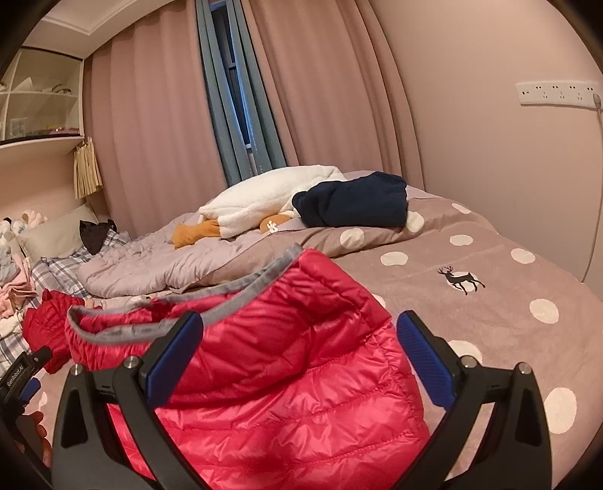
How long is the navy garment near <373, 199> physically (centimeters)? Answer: 31.9
